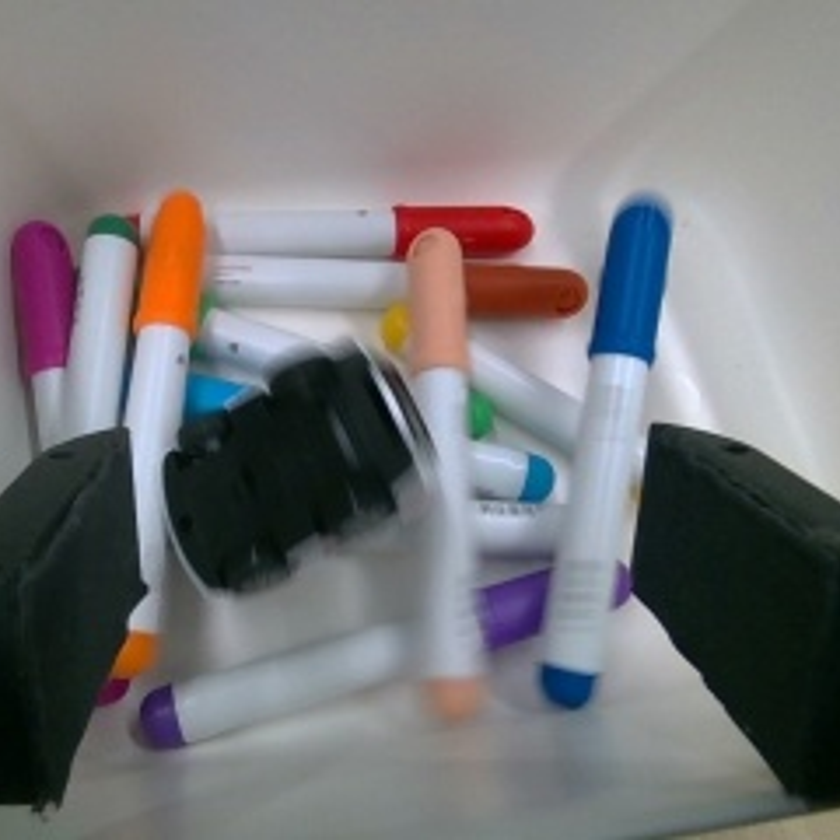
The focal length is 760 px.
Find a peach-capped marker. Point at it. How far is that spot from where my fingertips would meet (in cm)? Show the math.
Where the fingertips would meet: at (381, 464), depth ≈ 11.2 cm
Peach-capped marker: at (439, 288), depth ≈ 21.3 cm
Forward = object depth - fingertip depth = 21.3 - 11.2 = 10.1 cm
Right of the fingertips ≈ 2.4 cm
Down from the fingertips ≈ -4.3 cm
Total distance = √(forward² + right² + down²) = √(10.1² + 2.4² + (-4.3)²) = 11.2 cm
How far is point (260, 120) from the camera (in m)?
0.219
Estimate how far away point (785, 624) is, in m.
0.072
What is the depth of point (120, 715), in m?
0.198
